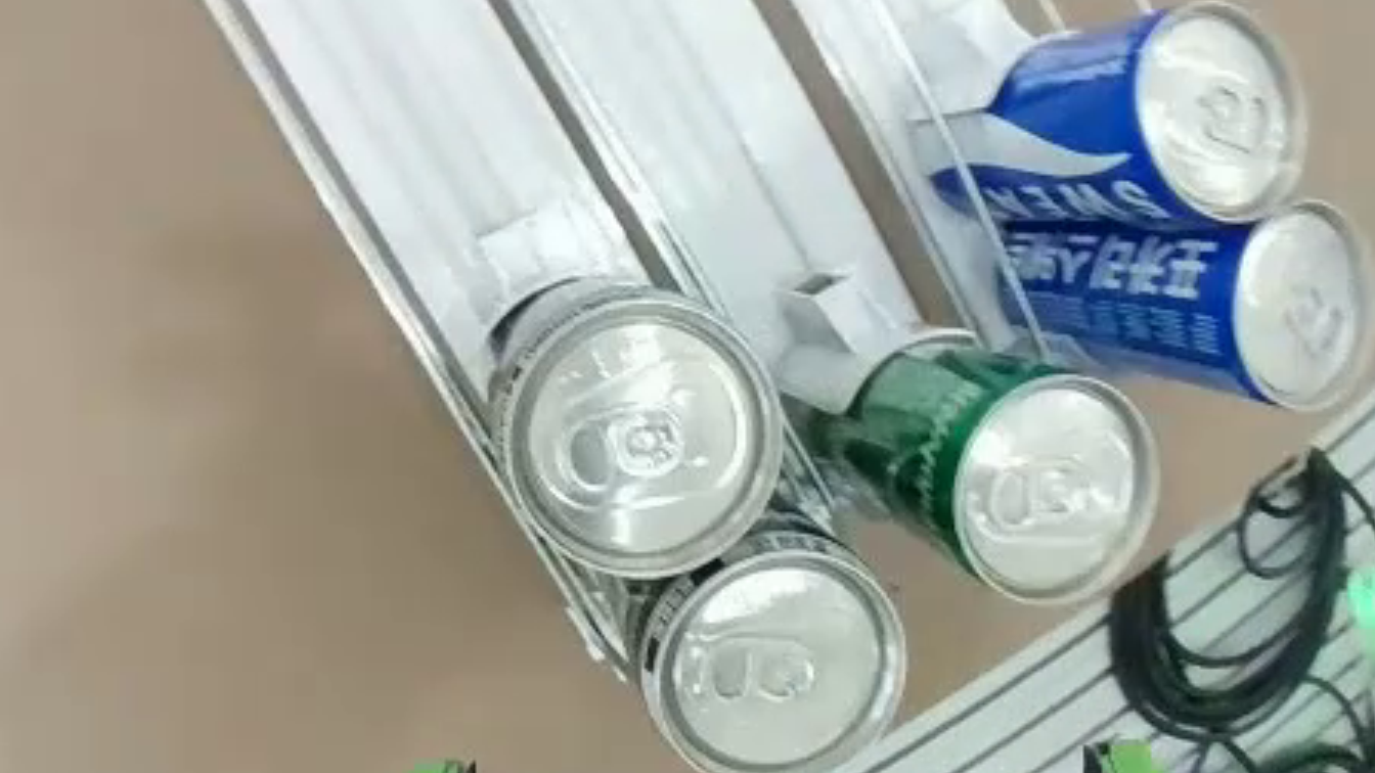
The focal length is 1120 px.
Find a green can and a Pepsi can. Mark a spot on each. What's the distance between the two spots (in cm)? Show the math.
Green can: at (1017, 458), depth ≈ 22.7 cm
Pepsi can: at (1158, 118), depth ≈ 21.7 cm
Gap in the image plane ≈ 8.2 cm
Depth gap = 22.7 − 21.7 = 1.0 cm
Distance = √(gap in the image plane² + depth gap²) = √(8.2² + 1.0²) = 8.3 cm
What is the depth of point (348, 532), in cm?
35.5
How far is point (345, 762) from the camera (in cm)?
36.9
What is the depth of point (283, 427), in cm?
34.6
